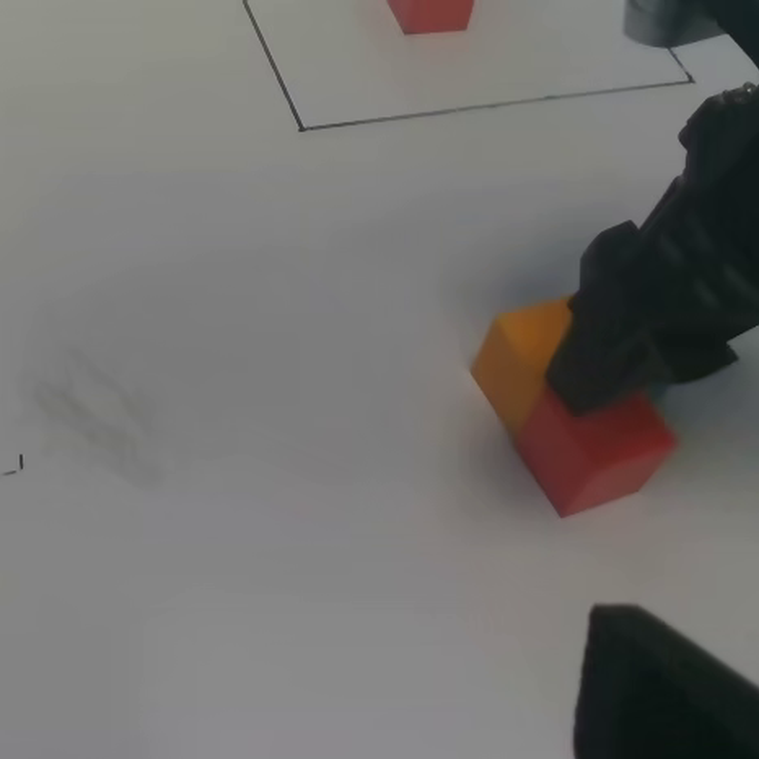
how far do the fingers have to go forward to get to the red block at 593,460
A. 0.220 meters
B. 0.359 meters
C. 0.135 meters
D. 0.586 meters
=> A.
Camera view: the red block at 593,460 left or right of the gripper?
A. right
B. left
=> A.
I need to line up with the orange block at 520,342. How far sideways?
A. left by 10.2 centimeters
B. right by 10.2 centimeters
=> B.
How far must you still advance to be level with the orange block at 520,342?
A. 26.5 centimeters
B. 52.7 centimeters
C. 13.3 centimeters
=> A.
